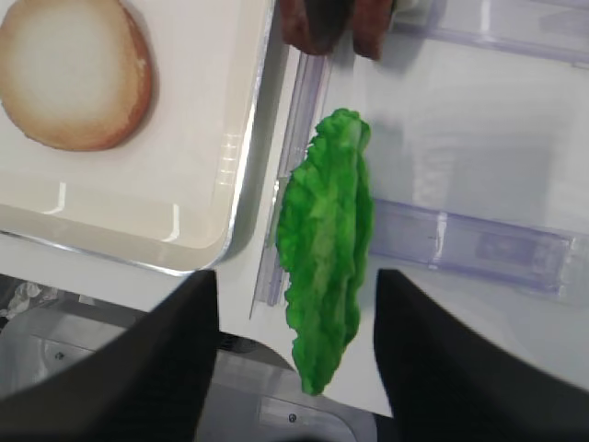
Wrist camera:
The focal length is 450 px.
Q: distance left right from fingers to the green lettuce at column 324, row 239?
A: I'd say 1.2 cm to the right.
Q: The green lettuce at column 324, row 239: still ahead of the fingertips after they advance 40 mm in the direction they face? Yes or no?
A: Yes
